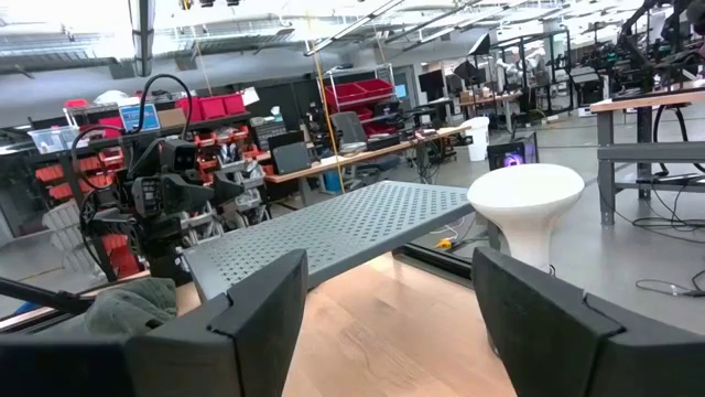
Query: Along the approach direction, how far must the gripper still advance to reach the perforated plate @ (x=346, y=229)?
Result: Roughly 9.9 inches.
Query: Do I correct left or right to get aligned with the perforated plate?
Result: For the perforated plate, it's left.
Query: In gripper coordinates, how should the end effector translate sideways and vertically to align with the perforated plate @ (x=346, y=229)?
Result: Move the gripper 0.8 inches left and 4.2 inches down.
